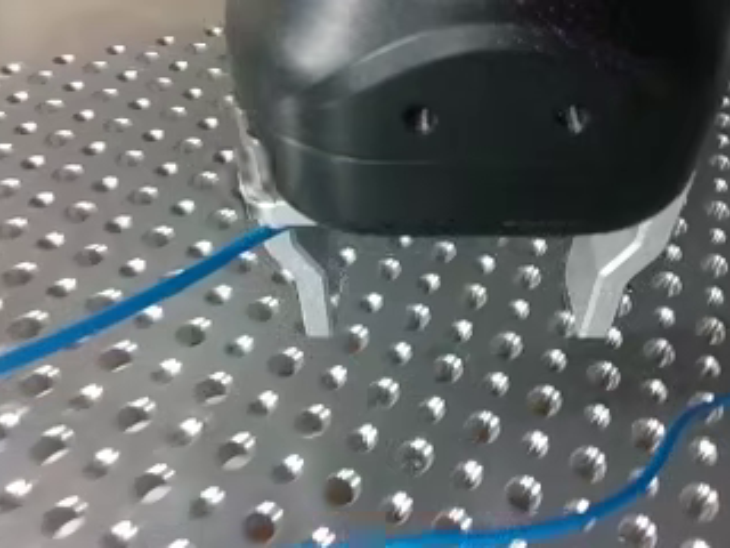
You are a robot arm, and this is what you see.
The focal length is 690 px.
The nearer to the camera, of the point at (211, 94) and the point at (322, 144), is the point at (322, 144).
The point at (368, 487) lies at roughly 16.9 centimetres from the camera.
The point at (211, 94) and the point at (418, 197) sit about 20.7 centimetres from each other.
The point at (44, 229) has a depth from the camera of 22.3 centimetres.
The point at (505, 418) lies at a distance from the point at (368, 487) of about 4.2 centimetres.
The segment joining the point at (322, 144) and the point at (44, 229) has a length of 16.9 centimetres.
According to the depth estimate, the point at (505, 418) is 18.3 centimetres from the camera.
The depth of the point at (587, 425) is 18.2 centimetres.
